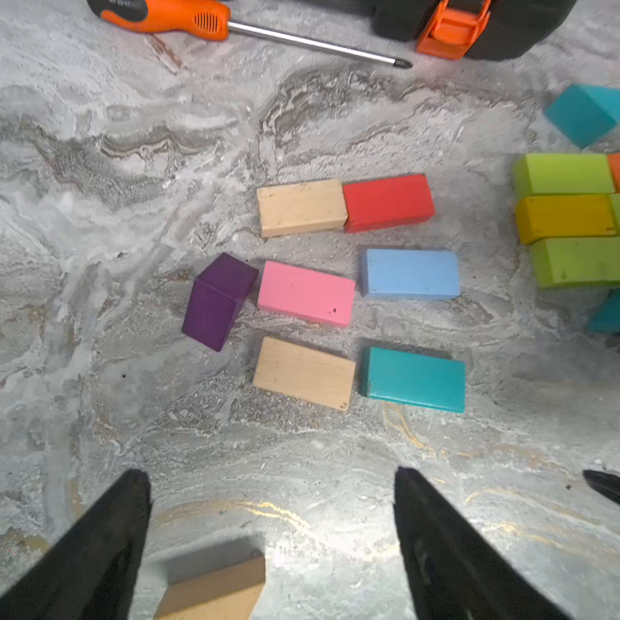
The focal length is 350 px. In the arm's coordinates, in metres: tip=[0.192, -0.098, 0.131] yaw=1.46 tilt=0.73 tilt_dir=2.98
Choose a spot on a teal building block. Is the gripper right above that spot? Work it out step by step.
Teal building block: pixel (402, 377)
Spot straight below the gripper: (264, 434)
Offset right in the picture ≈ 0.084 m
Offset up in the picture ≈ 0.031 m
Picture right, in the arm's axes = (cos(yaw), sin(yaw)) = (cos(1.46), sin(1.46)) = (0.111, 0.994)
Picture up, in the arm's axes = (-sin(yaw), cos(yaw)) = (-0.994, 0.111)
Move = offset right × picture right + offset up × picture up = 0.084 × (0.111, 0.994) + 0.031 × (-0.994, 0.111) = (-0.021, 0.087) m
New position = tip + move = (0.192, -0.098) + (-0.021, 0.087) = (0.171, -0.011) m
Distance to move = √((-0.021)² + 0.087²) = 0.089 m
Lined up (within 0.02 m)? 0.089 ≥ 0.02, so no
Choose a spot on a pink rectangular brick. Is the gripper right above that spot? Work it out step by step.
Pink rectangular brick: pixel (313, 295)
Spot straight below the gripper: (264, 434)
Offset right in the picture ≈ 0.030 m
Offset up in the picture ≈ 0.080 m
Picture right, in the arm's axes = (cos(yaw), sin(yaw)) = (cos(1.46), sin(1.46)) = (0.111, 0.994)
Picture up, in the arm's axes = (-sin(yaw), cos(yaw)) = (-0.994, 0.111)
Move = offset right × picture right + offset up × picture up = 0.030 × (0.111, 0.994) + 0.080 × (-0.994, 0.111) = (-0.076, 0.039) m
New position = tip + move = (0.192, -0.098) + (-0.076, 0.039) = (0.116, -0.059) m
Distance to move = √((-0.076)² + 0.039²) = 0.085 m
Lined up (within 0.02 m)? 0.085 ≥ 0.02, so no
